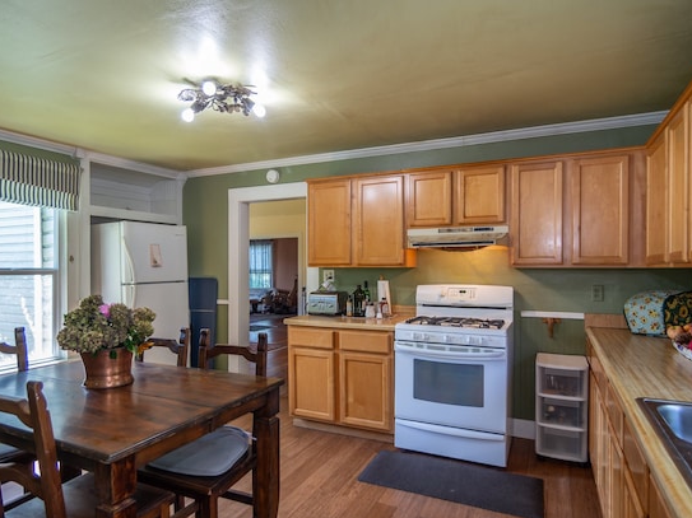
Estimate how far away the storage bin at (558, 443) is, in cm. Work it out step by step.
Endpoints: (535, 441), (587, 446)
Real span ≈ 34.9 cm
Apparent span = √((587 − 535)² + (446 − 441)²) = 52 px
Focal length ≈ 430 px
Depth = focal length × real span ÷ apparent span = 430 × 34.9 ÷ 52 = 288.6 cm
